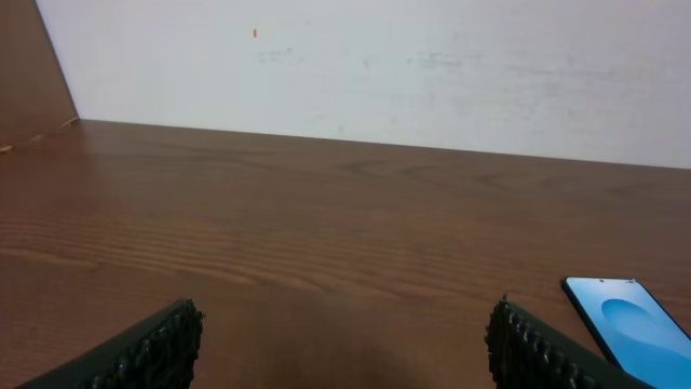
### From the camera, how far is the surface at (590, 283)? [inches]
13.2in.

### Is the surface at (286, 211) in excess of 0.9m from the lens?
No.

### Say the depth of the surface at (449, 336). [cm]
I'd estimate 28.7cm.

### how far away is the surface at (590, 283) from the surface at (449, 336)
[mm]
The distance is about 161mm.

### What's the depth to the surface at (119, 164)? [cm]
Approximately 50.8cm.

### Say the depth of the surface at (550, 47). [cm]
About 51.7cm.

